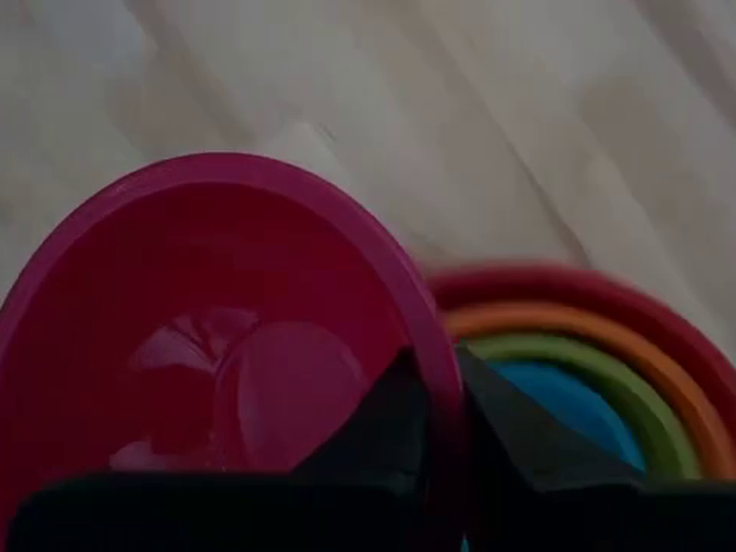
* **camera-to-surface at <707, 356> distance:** 203 mm
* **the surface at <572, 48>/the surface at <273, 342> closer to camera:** The surface at <273, 342>
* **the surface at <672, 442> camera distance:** 212 mm
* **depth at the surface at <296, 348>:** 138 mm
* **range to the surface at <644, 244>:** 301 mm
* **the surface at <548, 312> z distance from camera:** 203 mm
